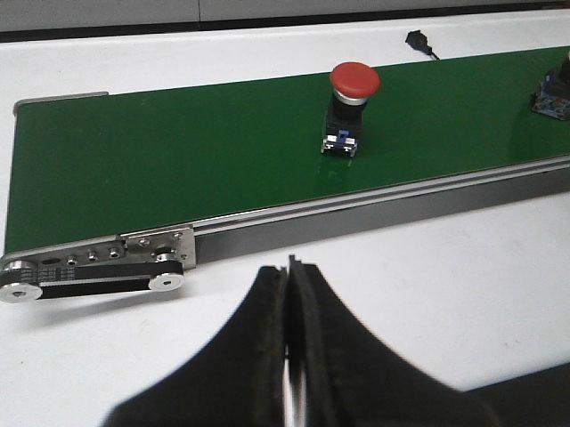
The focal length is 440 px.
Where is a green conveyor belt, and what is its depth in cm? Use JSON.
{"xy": [116, 164], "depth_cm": 35.9}
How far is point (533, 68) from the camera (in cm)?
48.5
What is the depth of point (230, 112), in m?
0.406
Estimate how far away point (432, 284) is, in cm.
39.7
